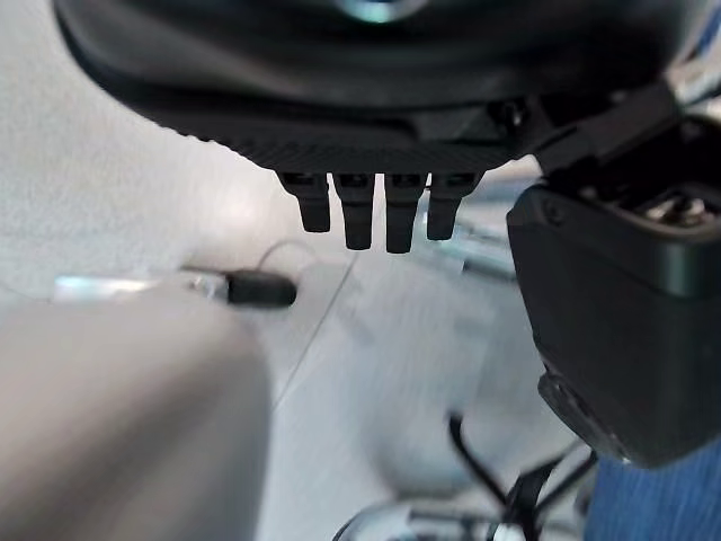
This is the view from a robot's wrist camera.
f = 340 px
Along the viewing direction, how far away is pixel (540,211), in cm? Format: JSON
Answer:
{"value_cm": 6.8}
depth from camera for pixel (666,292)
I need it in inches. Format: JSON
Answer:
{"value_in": 2.1}
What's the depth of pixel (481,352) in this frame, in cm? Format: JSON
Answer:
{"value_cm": 67.6}
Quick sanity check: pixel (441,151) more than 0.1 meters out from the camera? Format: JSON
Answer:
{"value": false}
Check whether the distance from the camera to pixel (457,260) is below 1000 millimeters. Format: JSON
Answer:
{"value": true}
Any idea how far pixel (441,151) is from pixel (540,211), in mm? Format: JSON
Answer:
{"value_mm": 23}
